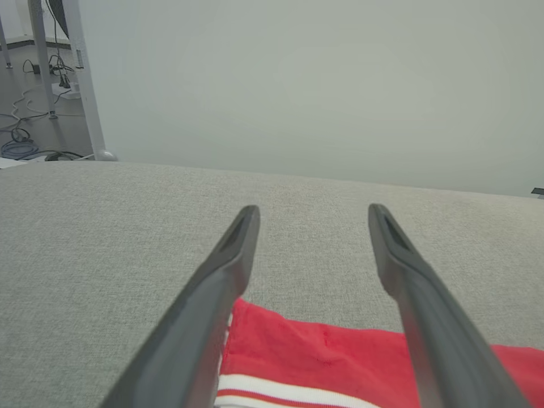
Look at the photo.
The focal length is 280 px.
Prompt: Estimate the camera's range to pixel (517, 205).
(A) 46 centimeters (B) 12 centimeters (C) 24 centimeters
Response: (A) 46 centimeters

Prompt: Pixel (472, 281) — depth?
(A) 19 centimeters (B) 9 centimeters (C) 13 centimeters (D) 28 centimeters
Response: (D) 28 centimeters

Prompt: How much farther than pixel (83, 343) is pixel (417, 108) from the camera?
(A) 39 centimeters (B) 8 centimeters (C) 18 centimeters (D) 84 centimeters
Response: (A) 39 centimeters

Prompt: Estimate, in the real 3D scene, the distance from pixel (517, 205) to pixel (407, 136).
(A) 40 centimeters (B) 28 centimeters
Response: (B) 28 centimeters

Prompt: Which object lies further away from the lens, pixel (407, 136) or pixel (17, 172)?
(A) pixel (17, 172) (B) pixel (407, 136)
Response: (B) pixel (407, 136)

